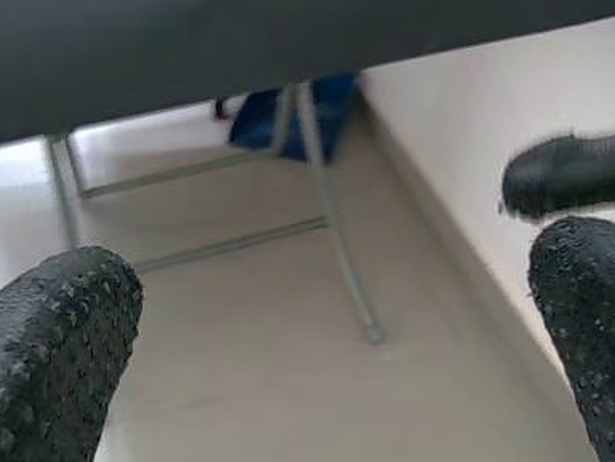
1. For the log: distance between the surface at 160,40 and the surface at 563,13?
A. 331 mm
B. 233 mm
A
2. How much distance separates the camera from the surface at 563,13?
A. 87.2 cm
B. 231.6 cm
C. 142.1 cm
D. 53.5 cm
D
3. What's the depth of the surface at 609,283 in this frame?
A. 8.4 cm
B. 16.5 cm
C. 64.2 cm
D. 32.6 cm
A
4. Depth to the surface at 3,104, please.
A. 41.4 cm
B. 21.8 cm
A
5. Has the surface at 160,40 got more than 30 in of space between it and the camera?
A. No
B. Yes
A
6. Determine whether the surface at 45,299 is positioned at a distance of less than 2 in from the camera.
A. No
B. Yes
A
